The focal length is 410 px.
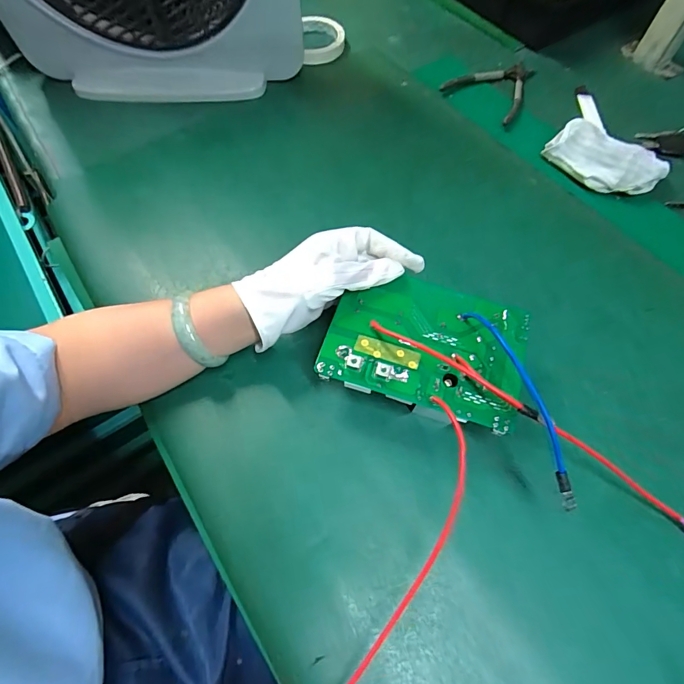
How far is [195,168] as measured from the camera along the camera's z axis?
1.677 ft

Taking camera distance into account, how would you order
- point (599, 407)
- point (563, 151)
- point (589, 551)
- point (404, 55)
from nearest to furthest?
1. point (589, 551)
2. point (599, 407)
3. point (563, 151)
4. point (404, 55)

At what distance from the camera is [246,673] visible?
35.5 cm

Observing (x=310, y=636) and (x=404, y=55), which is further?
(x=404, y=55)

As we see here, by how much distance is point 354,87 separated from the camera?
57.4cm

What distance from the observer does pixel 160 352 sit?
13.35 inches

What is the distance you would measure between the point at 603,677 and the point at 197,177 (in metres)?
0.607

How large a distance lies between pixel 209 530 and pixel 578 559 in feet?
0.947

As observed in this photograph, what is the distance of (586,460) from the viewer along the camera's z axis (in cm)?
34.5

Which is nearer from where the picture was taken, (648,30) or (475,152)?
(475,152)

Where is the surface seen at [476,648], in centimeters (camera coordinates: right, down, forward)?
(9.5, 21.6, 28.8)

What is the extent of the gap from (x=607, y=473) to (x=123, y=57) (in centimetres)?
71.8

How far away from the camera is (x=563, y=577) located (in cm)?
30.9

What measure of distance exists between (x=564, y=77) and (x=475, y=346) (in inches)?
19.91

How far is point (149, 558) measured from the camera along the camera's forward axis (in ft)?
1.268

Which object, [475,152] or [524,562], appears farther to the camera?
[475,152]

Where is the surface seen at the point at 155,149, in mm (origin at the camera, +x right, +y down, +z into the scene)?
(-233, -240, 511)

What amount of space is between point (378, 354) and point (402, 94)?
1.391 ft

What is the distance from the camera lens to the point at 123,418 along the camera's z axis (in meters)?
0.723

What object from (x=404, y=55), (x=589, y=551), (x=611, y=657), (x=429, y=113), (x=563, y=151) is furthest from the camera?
(x=404, y=55)

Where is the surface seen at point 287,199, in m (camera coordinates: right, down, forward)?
(-0.066, -0.174, 0.500)

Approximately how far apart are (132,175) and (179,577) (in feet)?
1.484

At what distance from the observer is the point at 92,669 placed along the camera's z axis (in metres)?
0.261
